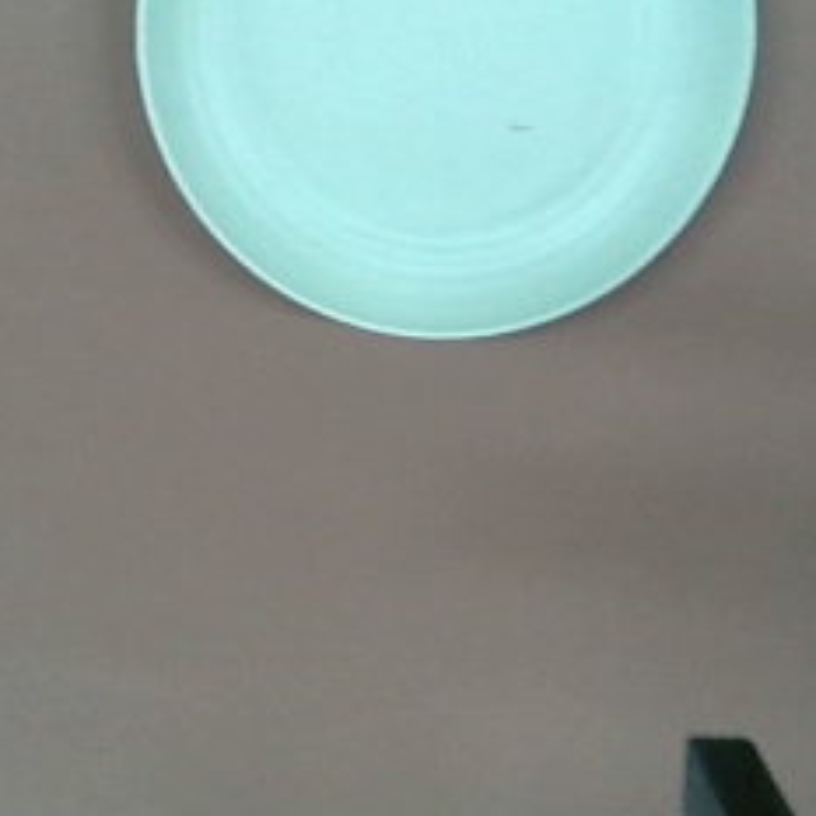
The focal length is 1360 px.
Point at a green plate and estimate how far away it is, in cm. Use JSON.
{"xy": [443, 1], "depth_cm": 51.2}
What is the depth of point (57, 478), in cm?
57.1
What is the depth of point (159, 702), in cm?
59.5
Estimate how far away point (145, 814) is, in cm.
60.9
